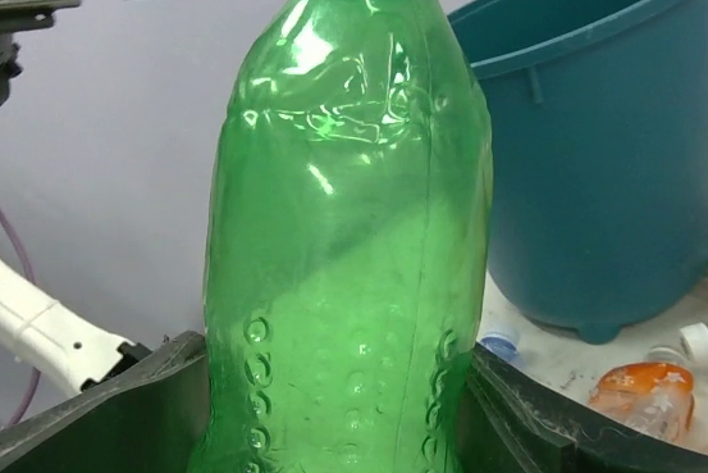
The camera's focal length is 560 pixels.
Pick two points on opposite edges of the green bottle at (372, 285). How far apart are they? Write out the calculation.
Real span ≈ 5.3 cm
Opposite edges: (206, 272), (481, 294)
Span in pixels = √((481 - 206)² + (294 - 272)²) = 276 px
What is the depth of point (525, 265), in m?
0.47
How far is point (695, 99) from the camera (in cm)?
37.3
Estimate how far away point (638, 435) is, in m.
0.08
